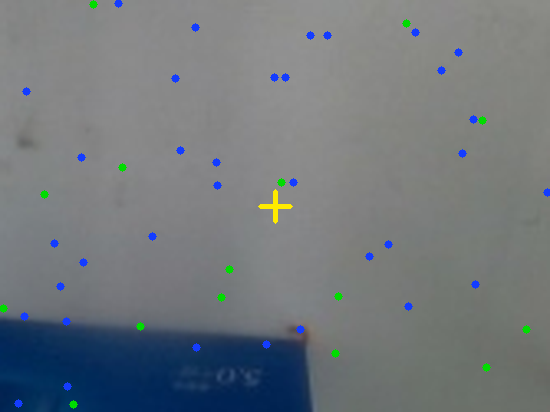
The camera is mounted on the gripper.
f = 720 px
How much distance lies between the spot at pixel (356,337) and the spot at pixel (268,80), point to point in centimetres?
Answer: 11.6
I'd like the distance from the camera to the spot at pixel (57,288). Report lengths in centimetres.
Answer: 29.3
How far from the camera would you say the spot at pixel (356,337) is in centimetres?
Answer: 30.7
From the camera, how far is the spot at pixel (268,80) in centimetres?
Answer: 26.1
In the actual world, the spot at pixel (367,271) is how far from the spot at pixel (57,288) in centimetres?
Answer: 12.8
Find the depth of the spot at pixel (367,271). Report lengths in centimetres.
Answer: 29.4
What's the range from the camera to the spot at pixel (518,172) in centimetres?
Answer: 28.0
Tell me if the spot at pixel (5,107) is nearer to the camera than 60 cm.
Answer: yes
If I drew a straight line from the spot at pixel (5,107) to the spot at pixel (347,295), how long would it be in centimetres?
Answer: 15.5
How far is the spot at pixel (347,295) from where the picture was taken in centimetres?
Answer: 29.9
